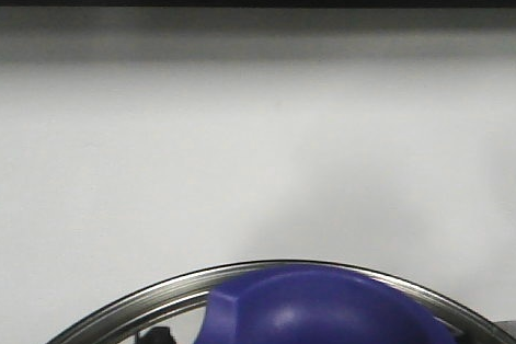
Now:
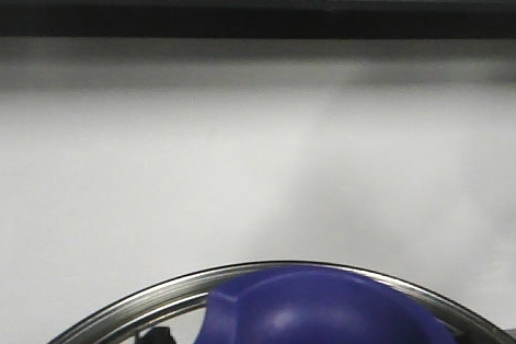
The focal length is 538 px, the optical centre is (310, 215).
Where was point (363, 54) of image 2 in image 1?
[439, 23]
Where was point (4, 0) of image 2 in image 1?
out of view
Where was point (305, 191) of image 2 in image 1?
[372, 166]
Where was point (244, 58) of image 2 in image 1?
[318, 28]
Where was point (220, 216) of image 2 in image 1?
[287, 190]
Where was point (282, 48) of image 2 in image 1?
[356, 18]
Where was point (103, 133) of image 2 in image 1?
[177, 104]
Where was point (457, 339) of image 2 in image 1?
on the gripper
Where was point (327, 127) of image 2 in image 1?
[397, 100]
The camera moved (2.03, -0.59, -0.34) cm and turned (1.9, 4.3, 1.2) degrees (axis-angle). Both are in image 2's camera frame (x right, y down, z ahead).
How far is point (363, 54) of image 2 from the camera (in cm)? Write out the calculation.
Same point in image 1: (439, 23)
Lens distortion: small
Corrected for the turn = (439, 23) rotated by (-1.9, -4.3, -1.2) degrees = (392, 43)
Disparity in x = 392 - 363 = 29 px
Pixels from centre = 392 - 310 = 82 px
Depth = (focal length · move right - pixels from centre · move ahead) / disparity = (538 · 2.03 - 82 · (-0.34)) / 29 = (1092.14 - (-27.88)) / 29 = 1120.02 / 29 = 38.6 cm
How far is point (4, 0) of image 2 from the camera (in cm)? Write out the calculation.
Same point in image 1: out of view, so can't triangulate
Depth ≈ 26.0 cm
